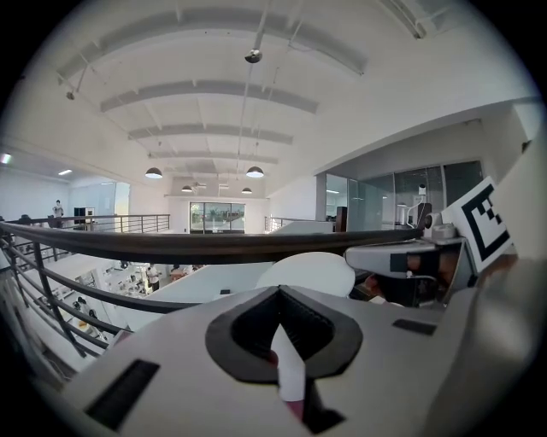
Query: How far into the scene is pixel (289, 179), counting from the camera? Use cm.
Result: 432.8 cm
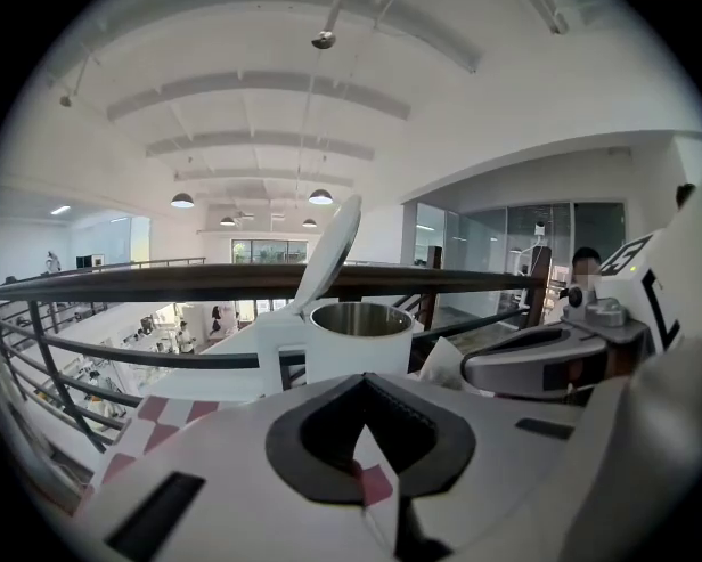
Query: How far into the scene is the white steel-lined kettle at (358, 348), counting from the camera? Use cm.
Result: 15.6 cm
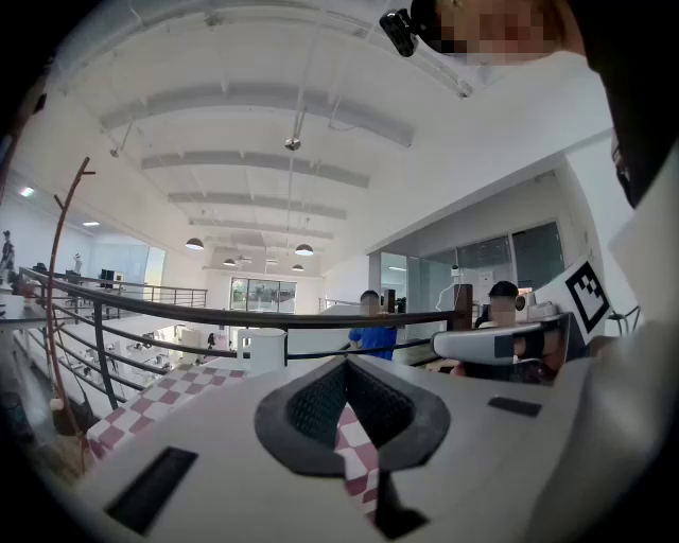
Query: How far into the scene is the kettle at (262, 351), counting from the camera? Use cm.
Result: 53.0 cm
